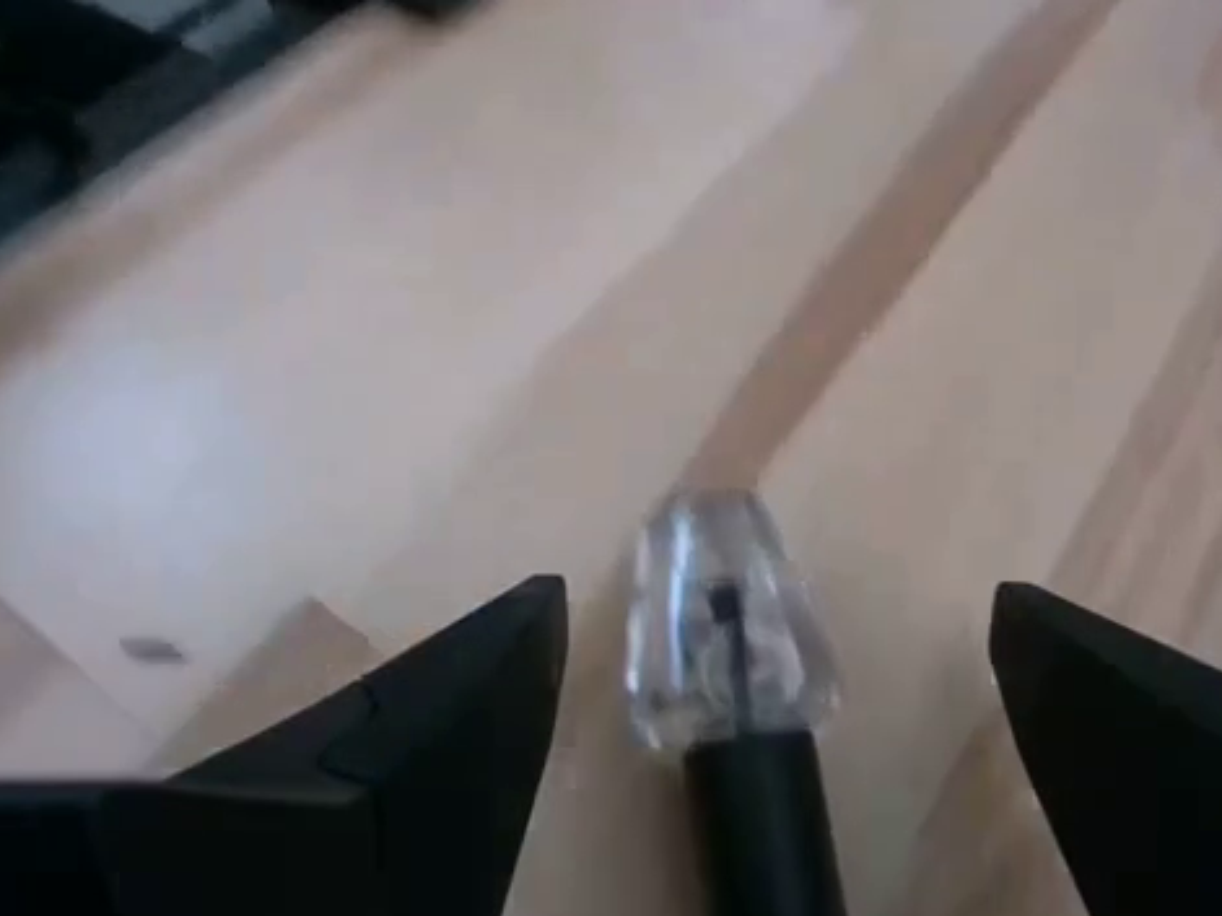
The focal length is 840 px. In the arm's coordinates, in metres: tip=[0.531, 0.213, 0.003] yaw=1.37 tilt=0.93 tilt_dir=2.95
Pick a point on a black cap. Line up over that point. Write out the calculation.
Black cap: pixel (764, 826)
Going straight down, the gripper lands at: (780, 631)
Error right in the image ≈ -0.004 m
Error up in the image ≈ -0.026 m
Image right, in the arm's axes = (cos(yaw), sin(yaw)) = (cos(1.37), sin(1.37)) = (0.199, 0.980)
Image up, in the arm's axes = (-sin(yaw), cos(yaw)) = (-0.980, 0.199)
Move = error right * image right + error up * image up = -0.004 * (0.199, 0.980) + (-0.026) * (-0.980, 0.199) = (0.025, -0.009) m
Target = tip + move = (0.531, 0.213) + (0.025, -0.009) = (0.556, 0.204) m
Length of the move = sqrt(0.025^2 + (-0.009)^2) = 0.027 m
Lined up before moving (within 0.02 m)? 0.027 >= 0.02, so no
